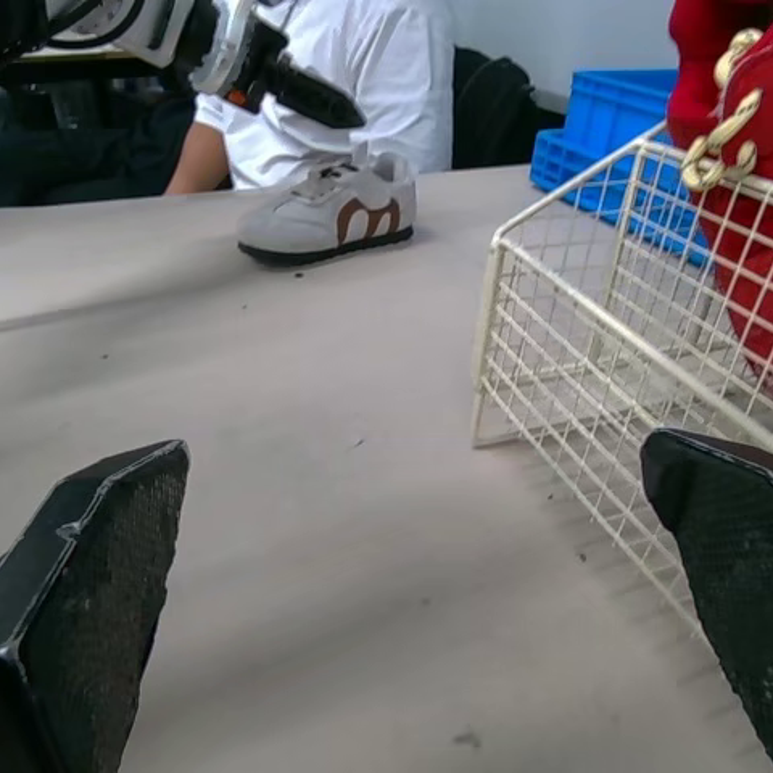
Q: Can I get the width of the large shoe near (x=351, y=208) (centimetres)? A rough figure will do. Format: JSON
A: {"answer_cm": 7}
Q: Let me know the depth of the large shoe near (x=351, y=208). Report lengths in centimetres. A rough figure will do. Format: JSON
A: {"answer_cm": 49}
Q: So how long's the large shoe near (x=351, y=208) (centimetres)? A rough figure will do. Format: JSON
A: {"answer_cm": 15}
